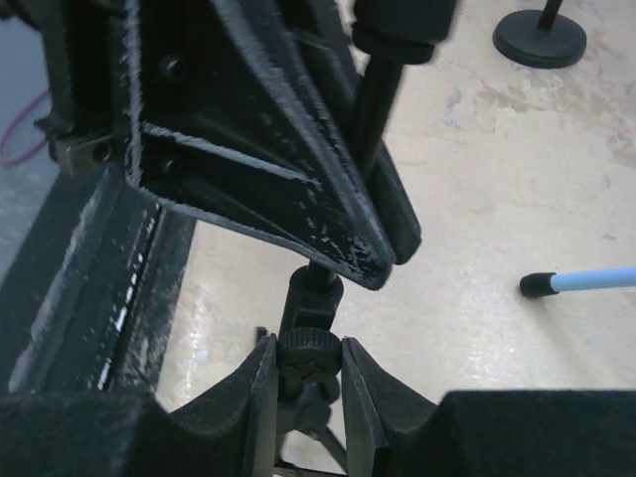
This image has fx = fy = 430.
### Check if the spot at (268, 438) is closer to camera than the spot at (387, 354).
yes

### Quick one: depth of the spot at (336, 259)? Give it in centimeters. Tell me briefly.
Roughly 12.4cm.

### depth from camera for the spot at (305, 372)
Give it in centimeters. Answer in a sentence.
It's roughly 14.1cm from the lens.

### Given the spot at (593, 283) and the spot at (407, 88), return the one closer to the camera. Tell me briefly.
Going with the spot at (593, 283).

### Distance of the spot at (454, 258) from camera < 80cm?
yes

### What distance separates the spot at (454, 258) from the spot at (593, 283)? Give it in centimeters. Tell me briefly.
Around 10.5cm, point to point.

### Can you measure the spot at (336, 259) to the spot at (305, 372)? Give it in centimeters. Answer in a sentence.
I'd say 4.2cm.

